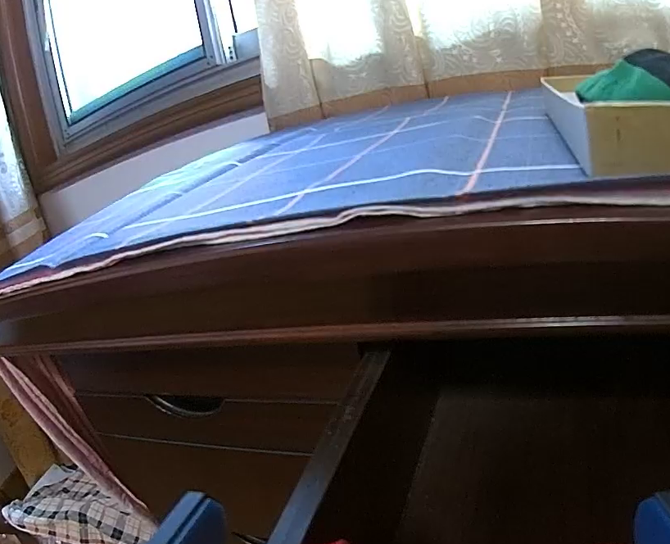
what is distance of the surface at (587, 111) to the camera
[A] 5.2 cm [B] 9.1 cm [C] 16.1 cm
C
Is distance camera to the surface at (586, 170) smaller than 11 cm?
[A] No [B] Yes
A
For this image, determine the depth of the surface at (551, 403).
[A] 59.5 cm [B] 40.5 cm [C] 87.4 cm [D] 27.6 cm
D
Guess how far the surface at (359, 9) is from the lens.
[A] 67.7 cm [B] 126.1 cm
A
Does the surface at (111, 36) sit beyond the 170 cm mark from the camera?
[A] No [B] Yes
A
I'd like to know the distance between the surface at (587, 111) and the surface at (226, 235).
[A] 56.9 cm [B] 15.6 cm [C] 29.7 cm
B
